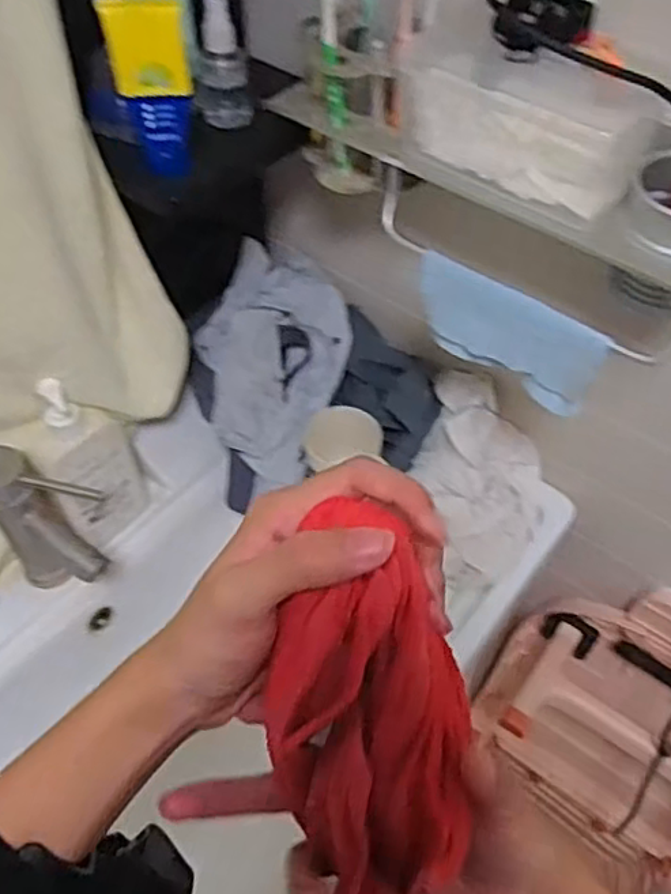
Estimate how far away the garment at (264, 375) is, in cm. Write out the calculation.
Opposite edges: (324, 278), (232, 508)
Real size ~ 27.9 cm
Size in pixels = sqrt((324 - 232)**2 + (508 - 278)**2) = 248 px
Focal length ~ 780 px
Depth = focal length * real size / size in pixels = 780 * 27.9 / 248 = 87.8 cm
